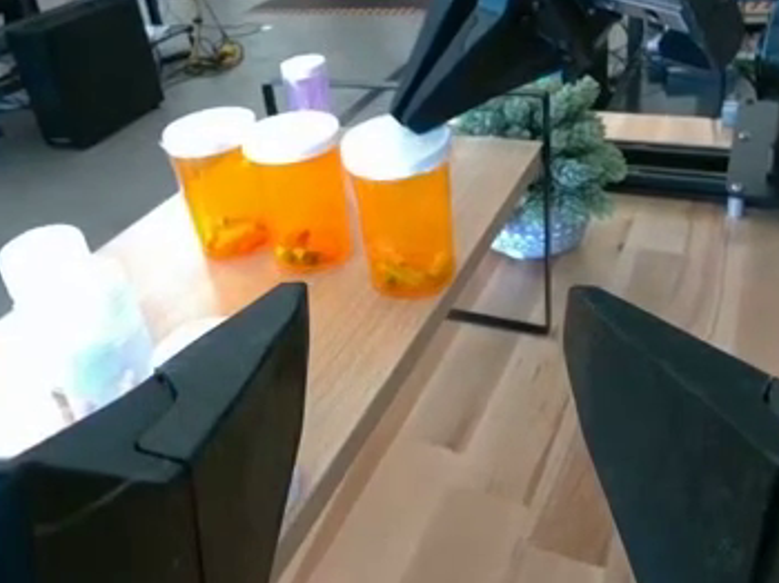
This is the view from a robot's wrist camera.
The orange medicine bottle seen at [205, 136] appears at a camera distance of 341 mm.
Measured across, the orange medicine bottle seen at [205, 136] comes to 36 mm.
By real-world size, the winner out of the white cap seen at [388, 154] and the orange medicine bottle seen at [205, 136] is the orange medicine bottle.
The white cap seen at [388, 154] is at a depth of 295 mm.
Measured in 3D, the distance from the orange medicine bottle seen at [205, 136] to the white cap seen at [388, 154] is 98 mm.
